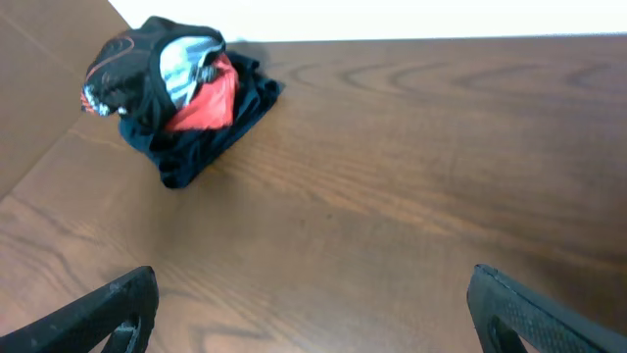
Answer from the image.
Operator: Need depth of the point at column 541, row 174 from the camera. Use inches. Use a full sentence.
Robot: The camera sees the point at column 541, row 174 at a depth of 14.3 inches.
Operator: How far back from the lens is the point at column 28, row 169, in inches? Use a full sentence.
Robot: The point at column 28, row 169 lies at roughly 31.0 inches from the camera.
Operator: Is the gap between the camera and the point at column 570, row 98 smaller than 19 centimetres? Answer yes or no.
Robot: no
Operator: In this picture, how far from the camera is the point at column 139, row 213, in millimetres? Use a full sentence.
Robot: The distance between the lens and the point at column 139, row 213 is 563 millimetres.
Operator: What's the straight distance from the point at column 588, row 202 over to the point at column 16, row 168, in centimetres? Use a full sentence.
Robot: In the real scene, the point at column 588, row 202 and the point at column 16, row 168 are separated by 110.3 centimetres, point to point.
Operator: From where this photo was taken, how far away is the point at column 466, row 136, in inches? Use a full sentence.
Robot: Looking through the camera, the point at column 466, row 136 is about 16.6 inches away.
